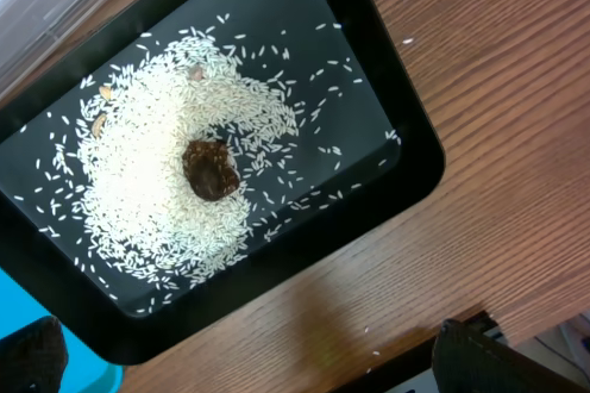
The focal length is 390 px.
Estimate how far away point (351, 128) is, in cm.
26.7
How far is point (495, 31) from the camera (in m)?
0.251
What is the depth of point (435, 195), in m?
0.294
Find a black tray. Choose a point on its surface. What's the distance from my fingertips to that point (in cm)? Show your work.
Where the fingertips would meet: pixel (246, 339), depth: about 9.5 cm
Black tray: pixel (397, 169), depth: about 27.8 cm
Ahead = object depth - fingertip depth = 27.8 - 9.5 = 18.3 cm
Right of the fingertips: about 10.9 cm
Down from the fingertips: about -5.5 cm
Straight-line distance = sqrt(ahead^2 + right^2 + down^2) = sqrt(18.3^2 + 10.9^2 + (-5.5)^2) = 22.0 cm
